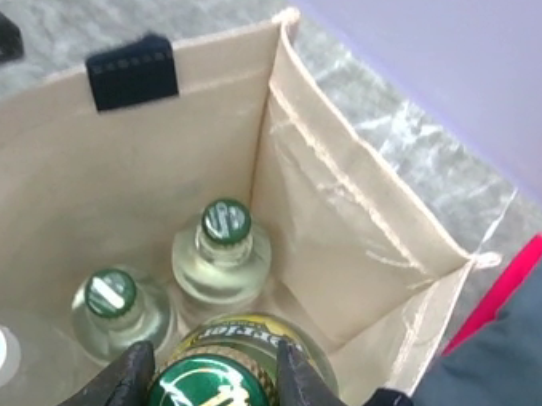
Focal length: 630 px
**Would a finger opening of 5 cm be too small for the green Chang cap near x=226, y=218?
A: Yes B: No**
B

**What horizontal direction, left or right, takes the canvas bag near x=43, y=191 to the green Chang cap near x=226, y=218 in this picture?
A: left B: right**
B

